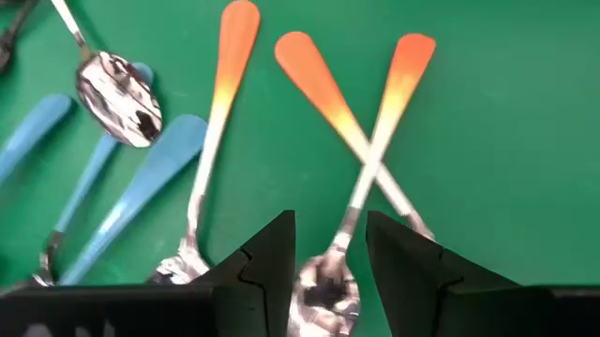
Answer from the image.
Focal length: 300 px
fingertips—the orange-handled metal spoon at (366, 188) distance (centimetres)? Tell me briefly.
The orange-handled metal spoon at (366, 188) is 3.7 cm away.
